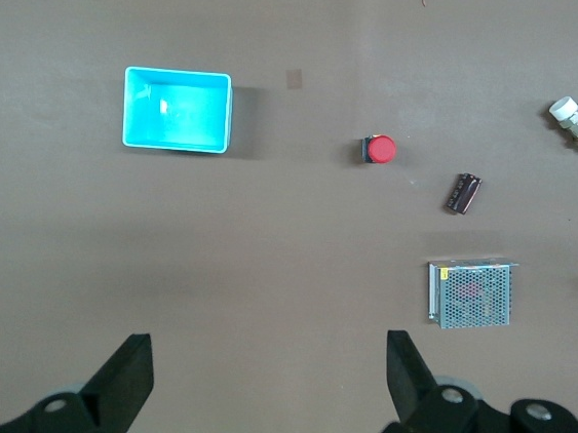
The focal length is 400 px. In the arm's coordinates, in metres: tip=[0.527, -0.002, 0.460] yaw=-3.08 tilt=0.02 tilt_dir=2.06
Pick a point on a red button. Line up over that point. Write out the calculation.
Red button: at (381, 150)
Going straight down, the gripper lands at: (288, 199)
Offset right in the picture: about 0.131 m
Offset up in the picture: about 0.076 m
Picture right, in the arm's axes = (cos(yaw), sin(yaw)) = (cos(-3.08), sin(-3.08)) = (-0.998, -0.062)
Picture up, in the arm's axes = (-sin(yaw), cos(yaw)) = (0.062, -0.998)
Move = offset right * picture right + offset up * picture up = 0.131 * (-0.998, -0.062) + 0.076 * (0.062, -0.998) = (-0.126, -0.084) m
New position = tip + move = (0.527, -0.002) + (-0.126, -0.084) = (0.401, -0.086) m
Length of the move = sqrt((-0.126)^2 + (-0.084)^2) = 0.151 m
Lined up before moving (within 0.02 m)? 0.151 >= 0.02, so no
